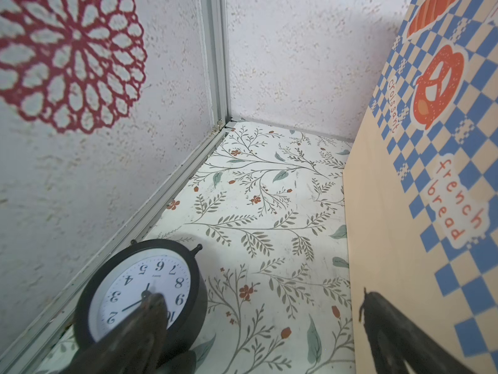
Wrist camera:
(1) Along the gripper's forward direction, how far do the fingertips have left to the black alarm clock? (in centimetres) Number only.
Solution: 7.1
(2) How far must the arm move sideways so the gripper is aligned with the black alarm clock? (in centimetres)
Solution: left 9.3
